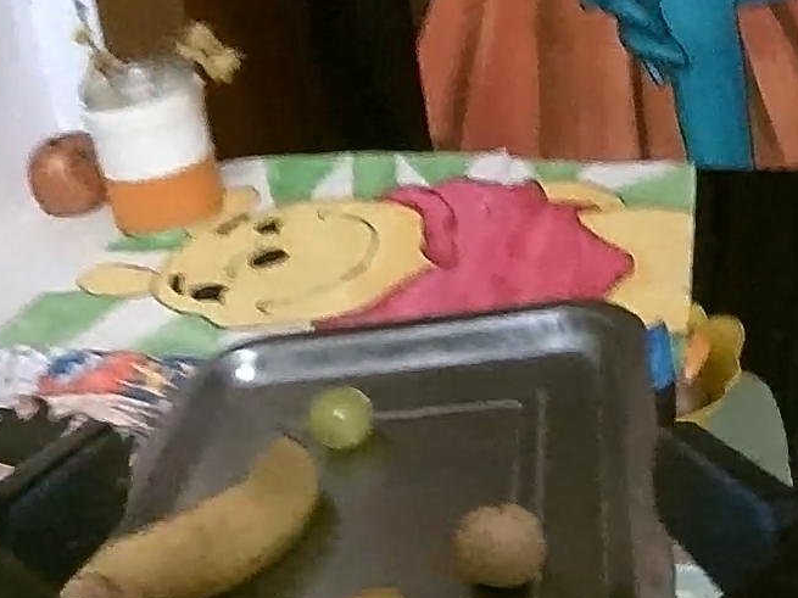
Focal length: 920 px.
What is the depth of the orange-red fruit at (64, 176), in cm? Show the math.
Actual size ≈ 6.3 cm
Edges: (51, 136), (77, 216)
Size in pixels = √((77 - 51)² + (216 - 136)²) = 84 px
Depth = focal length × actual size / size in pixels = 920 × 6.3 / 84 = 69.0 cm
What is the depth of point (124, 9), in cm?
66.2
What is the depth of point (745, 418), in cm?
72.6
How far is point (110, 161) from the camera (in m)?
0.584
